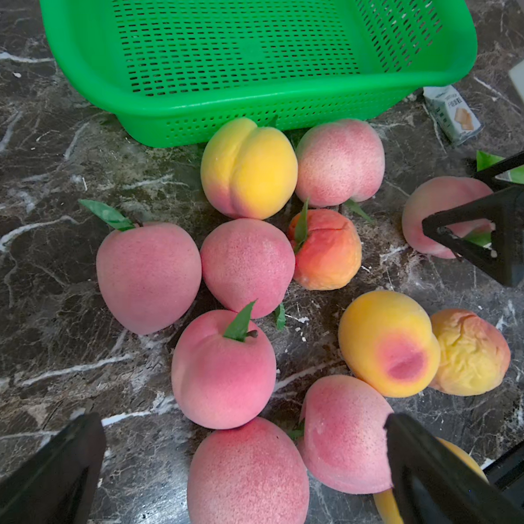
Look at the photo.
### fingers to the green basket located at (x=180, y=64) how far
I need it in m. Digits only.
0.332

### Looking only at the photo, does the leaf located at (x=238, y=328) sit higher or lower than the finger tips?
higher

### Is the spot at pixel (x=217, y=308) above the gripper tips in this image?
yes

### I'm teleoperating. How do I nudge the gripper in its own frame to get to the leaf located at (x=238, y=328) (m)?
0.003 left, 0.044 down and 0.101 forward

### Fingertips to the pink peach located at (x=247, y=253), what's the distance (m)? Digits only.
0.132

